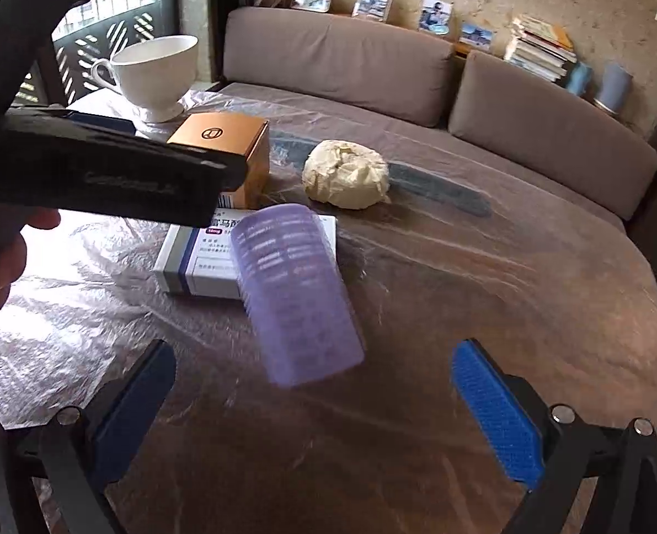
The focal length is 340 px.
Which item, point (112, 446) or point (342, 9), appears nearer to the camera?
point (112, 446)

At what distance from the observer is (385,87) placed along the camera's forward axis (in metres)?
1.134

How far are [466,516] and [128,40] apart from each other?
5.446 feet

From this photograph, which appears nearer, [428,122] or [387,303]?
[387,303]

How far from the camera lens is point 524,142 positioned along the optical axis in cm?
106.3

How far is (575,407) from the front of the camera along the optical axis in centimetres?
14.8

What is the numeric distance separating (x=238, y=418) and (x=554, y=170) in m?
1.386

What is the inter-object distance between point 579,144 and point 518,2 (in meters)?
0.643

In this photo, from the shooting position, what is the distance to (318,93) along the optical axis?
1234mm

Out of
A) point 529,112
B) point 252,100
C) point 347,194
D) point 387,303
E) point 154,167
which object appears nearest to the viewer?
point 154,167

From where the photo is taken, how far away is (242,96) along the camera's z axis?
1.223 meters

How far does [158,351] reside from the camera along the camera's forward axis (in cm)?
9.4

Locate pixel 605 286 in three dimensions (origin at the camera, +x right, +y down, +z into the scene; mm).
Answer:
(226, 19, 209)

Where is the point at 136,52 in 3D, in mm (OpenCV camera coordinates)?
(-187, -208, 244)

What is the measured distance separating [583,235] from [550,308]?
11.4 cm

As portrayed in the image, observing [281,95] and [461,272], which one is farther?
[281,95]

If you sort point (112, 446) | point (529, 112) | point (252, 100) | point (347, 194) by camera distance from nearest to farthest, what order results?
point (112, 446)
point (347, 194)
point (252, 100)
point (529, 112)

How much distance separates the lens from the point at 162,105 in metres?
0.261

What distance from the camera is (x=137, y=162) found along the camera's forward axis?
81 mm

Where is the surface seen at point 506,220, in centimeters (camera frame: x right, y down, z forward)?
(13.9, -3.5, 23.8)

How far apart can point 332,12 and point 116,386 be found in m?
1.644

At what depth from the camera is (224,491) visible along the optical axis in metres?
0.115

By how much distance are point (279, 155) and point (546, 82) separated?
1198 millimetres
